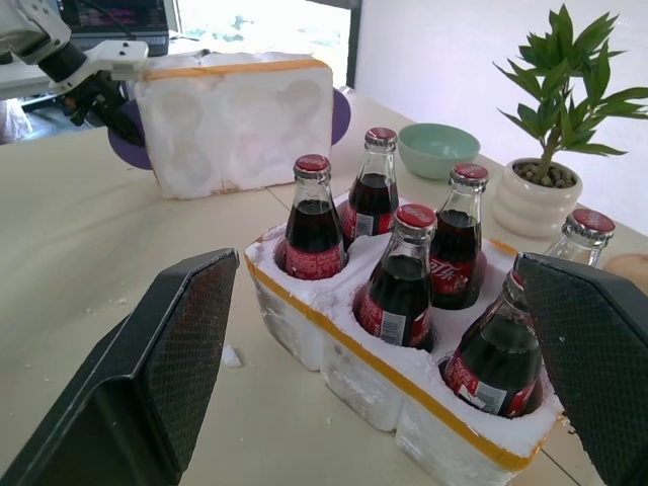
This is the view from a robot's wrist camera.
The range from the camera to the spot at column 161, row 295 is 7 centimetres.
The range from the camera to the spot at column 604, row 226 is 25 centimetres.
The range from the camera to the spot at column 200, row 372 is 8 centimetres.
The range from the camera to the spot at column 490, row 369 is 24 centimetres.
